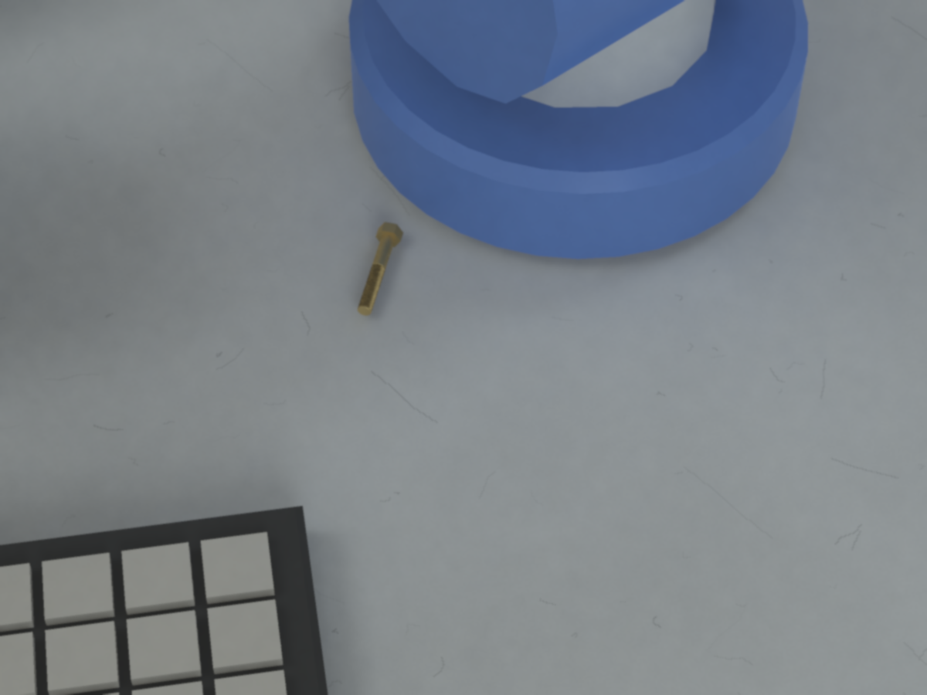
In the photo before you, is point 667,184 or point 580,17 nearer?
point 580,17

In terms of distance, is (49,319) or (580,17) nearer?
(580,17)

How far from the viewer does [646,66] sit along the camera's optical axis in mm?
578

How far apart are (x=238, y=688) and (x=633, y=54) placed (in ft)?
0.646

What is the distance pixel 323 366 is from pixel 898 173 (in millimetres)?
175

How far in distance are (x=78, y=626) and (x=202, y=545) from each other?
3.5 cm

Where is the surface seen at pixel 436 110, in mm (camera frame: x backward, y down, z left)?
(-584, -64, 7)

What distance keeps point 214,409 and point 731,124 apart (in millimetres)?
157

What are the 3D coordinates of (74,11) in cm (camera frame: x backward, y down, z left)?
(-65.6, -10.2, 11.8)

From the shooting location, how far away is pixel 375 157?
611 millimetres

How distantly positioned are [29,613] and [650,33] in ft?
0.712

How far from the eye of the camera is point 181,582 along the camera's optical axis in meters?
0.516

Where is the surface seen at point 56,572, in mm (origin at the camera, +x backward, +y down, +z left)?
(-517, 54, 97)

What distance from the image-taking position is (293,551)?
0.525 meters

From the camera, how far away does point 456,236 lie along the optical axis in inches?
23.73

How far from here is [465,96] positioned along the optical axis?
0.587 metres

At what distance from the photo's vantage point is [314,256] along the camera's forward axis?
0.598 m

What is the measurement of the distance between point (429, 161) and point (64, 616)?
159mm

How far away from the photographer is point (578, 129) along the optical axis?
22.83 inches

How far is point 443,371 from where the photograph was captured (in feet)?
1.886

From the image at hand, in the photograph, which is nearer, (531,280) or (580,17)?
(580,17)
